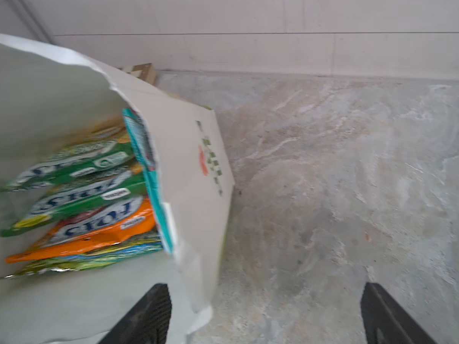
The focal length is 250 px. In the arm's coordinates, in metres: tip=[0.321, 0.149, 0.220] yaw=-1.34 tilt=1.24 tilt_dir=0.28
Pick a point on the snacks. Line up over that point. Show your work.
Snacks: pixel (86, 207)
Spot straight below the gripper: below the picture
Offset right in the picture ≈ -0.183 m
Offset up in the picture ≈ 0.110 m
Picture right, in the arm's axes = (cos(yaw), sin(yaw)) = (cos(-1.34), sin(-1.34)) = (0.229, -0.973)
Picture up, in the arm's axes = (-sin(yaw), cos(yaw)) = (0.973, 0.229)
Move = offset right × picture right + offset up × picture up = -0.183 × (0.229, -0.973) + 0.110 × (0.973, 0.229) = (0.065, 0.203) m
New position = tip + move = (0.321, 0.149) + (0.065, 0.203) = (0.386, 0.352) m
Length of the move = √(0.065² + 0.203²) = 0.213 m
Lined up already (within 0.02 m)? 0.213 ≥ 0.02, so no
